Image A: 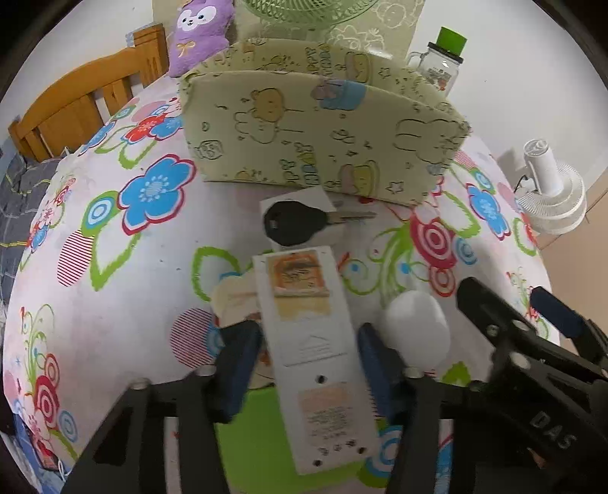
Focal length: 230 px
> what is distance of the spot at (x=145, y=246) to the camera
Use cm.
15.0 centimetres
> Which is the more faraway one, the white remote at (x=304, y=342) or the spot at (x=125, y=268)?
The spot at (x=125, y=268)
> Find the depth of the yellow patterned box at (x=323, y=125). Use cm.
12.5 centimetres
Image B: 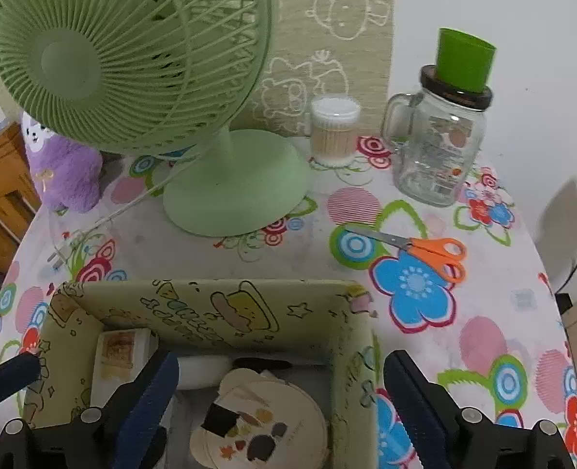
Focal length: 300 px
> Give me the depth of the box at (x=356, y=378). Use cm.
12.0 centimetres
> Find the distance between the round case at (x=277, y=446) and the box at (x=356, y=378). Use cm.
6.8 centimetres
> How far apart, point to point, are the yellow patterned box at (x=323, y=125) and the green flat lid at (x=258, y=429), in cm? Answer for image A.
18.3 centimetres
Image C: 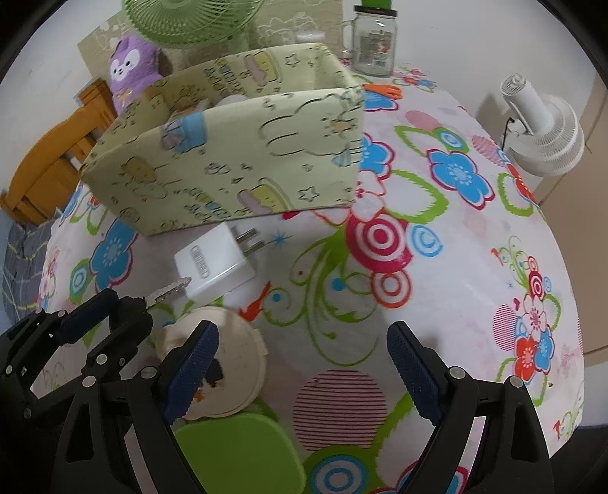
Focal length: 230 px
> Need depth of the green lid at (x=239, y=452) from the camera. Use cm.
10.5 centimetres
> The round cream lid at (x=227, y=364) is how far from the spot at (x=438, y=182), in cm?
22.9 centimetres
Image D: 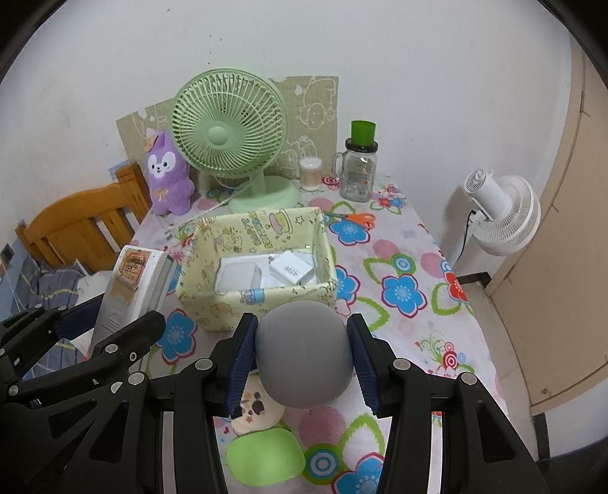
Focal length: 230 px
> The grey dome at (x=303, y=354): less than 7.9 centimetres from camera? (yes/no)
No
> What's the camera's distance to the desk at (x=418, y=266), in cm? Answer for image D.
39.4 centimetres
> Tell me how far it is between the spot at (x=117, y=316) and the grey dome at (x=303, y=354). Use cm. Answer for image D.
11.5 centimetres
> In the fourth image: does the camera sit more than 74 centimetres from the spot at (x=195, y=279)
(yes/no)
No
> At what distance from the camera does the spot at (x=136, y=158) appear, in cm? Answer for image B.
40.6 centimetres
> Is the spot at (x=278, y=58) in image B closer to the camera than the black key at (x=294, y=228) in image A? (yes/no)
No
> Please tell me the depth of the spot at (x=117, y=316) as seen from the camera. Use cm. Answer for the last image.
10.8 centimetres
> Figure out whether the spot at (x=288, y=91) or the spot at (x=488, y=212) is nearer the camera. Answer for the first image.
The spot at (x=288, y=91)
